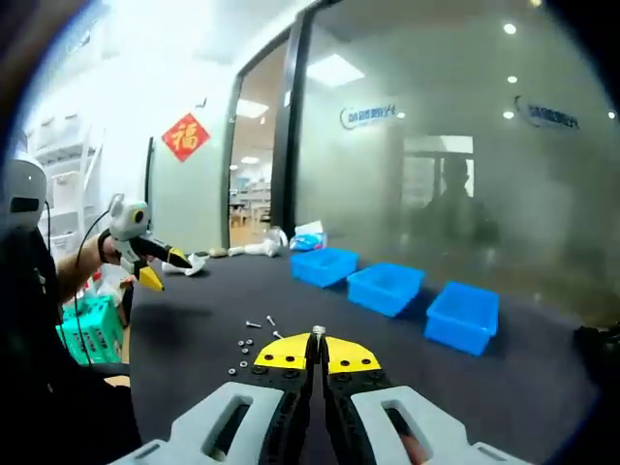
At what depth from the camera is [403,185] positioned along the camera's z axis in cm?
58.7

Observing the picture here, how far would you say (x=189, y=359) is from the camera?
196 millimetres

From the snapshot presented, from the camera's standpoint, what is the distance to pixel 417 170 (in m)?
0.55

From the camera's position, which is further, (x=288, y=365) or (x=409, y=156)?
(x=409, y=156)

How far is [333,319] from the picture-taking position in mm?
342

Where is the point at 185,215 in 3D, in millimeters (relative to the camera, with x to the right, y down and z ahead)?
(-1132, -199, 1460)

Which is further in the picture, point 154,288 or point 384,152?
point 384,152

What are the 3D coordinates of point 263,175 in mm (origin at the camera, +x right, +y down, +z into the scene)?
(-461, -525, 1604)

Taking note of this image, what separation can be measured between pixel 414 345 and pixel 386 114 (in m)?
0.68

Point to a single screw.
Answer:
(316, 330)

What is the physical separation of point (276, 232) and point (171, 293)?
509mm

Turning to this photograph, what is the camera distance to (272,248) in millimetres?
693

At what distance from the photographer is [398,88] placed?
52.4 centimetres

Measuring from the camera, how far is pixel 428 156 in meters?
0.51

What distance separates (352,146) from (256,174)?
45.51 inches

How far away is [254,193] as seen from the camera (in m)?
1.74

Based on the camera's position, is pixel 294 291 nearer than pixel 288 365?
No

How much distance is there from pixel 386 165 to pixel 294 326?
1.829 feet
